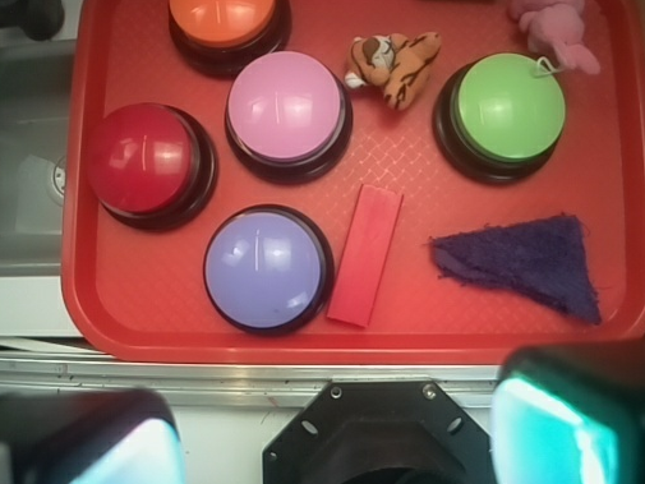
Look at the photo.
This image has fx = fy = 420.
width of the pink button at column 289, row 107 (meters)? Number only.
0.077
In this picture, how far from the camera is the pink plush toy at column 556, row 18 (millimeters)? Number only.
267
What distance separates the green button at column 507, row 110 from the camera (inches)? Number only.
10.3
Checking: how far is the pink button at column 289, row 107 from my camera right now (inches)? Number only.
10.6
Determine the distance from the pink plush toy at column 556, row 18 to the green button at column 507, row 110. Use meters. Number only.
0.076
